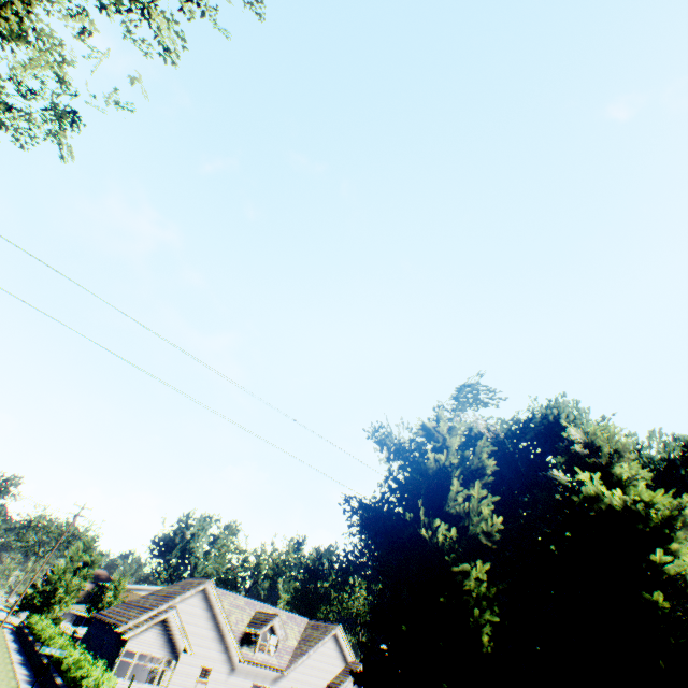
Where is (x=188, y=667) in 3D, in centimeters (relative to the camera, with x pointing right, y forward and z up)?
(-1201, 2659, -2497)

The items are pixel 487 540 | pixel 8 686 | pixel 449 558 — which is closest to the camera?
pixel 449 558

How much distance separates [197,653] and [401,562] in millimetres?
30091

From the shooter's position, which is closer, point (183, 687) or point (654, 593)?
point (654, 593)

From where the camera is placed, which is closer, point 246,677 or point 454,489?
point 454,489

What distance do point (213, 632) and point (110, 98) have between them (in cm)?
3748

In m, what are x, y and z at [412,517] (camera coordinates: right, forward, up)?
(1.58, 7.94, -4.01)

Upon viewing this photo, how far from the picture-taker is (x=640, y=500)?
5855 mm

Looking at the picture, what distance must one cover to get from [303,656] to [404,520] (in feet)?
112

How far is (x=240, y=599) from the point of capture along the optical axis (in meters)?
34.9

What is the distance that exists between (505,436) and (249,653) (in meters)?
32.8

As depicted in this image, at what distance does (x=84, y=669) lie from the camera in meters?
18.8

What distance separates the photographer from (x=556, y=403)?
12.5m

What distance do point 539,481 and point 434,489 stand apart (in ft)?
14.3

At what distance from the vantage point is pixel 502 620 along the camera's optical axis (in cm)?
689

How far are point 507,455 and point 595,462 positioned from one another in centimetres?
547

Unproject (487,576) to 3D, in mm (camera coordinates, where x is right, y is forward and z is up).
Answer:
(3520, 8438, -5708)

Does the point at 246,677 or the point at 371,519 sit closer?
the point at 371,519

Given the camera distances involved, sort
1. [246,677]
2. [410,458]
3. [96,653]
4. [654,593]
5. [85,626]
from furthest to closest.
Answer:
[85,626], [246,677], [96,653], [410,458], [654,593]

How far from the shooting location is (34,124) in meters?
15.4

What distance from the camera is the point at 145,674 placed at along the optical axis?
105 ft

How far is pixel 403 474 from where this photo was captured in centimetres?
1456

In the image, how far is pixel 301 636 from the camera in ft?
116
